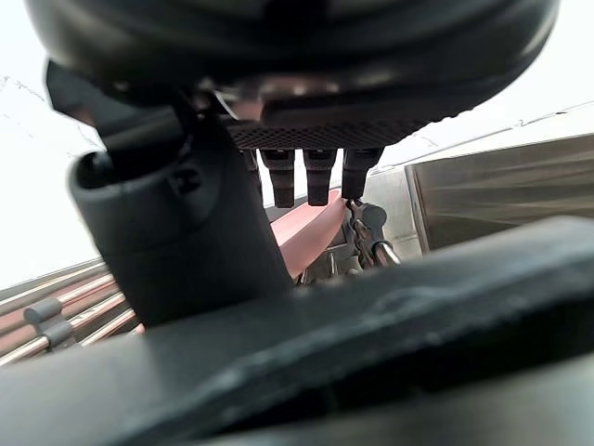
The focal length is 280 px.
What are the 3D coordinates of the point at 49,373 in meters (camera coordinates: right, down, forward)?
(-0.043, 0.025, 0.048)

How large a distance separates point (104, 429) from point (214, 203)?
36 millimetres

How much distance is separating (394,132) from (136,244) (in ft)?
0.203

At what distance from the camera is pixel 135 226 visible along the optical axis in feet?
0.161

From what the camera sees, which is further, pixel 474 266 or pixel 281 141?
pixel 281 141

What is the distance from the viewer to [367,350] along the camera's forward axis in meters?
0.045

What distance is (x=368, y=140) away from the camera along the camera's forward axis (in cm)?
7.7

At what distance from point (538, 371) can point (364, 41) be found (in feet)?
0.205

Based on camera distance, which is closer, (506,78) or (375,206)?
(506,78)

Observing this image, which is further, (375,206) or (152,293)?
(375,206)

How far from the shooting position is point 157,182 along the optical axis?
47 millimetres

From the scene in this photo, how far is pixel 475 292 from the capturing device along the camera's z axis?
48 mm

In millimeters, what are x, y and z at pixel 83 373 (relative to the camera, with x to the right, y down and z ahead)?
(-37, 25, 47)

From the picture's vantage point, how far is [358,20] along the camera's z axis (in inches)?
1.69

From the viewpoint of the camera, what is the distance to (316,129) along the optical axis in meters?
0.071

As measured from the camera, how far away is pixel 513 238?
61mm

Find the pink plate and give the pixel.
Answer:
(306, 232)

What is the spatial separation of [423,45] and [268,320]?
0.173 ft
